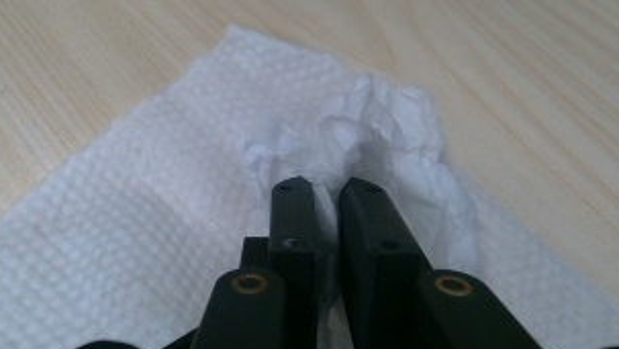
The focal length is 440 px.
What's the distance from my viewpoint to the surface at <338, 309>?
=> 9.2 centimetres
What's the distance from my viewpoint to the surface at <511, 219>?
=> 12.5 centimetres
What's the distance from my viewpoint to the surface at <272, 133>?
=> 11.3 centimetres
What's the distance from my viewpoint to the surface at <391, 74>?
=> 13.9 centimetres
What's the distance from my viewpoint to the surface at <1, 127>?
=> 12.4 centimetres
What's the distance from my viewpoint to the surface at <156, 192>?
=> 11.9 centimetres
